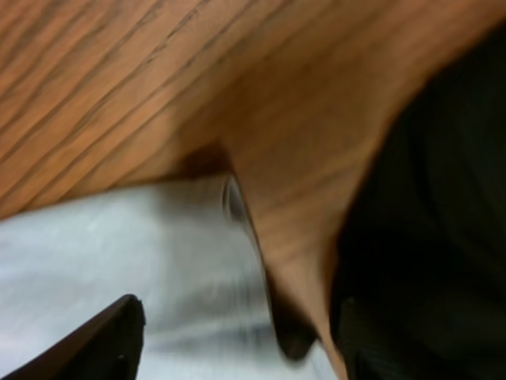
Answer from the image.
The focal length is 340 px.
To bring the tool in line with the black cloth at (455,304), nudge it right.
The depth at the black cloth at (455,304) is 16 centimeters.
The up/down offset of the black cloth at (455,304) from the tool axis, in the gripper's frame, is 5 centimeters down.
